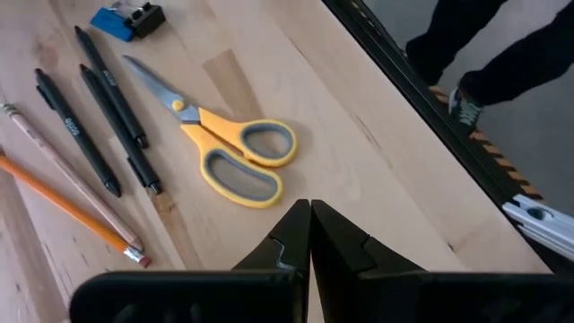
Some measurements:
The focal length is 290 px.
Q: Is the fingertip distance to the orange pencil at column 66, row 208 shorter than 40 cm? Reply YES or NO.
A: YES
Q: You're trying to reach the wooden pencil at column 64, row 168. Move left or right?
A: left
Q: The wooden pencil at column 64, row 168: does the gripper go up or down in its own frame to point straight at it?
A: down
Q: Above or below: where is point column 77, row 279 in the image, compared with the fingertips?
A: below
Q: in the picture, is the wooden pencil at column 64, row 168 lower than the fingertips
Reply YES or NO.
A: NO
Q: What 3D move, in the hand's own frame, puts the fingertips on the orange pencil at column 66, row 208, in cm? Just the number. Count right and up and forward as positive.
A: [-18.8, -5.6, 10.6]
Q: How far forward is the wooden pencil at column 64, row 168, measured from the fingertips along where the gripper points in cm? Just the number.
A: 12.4
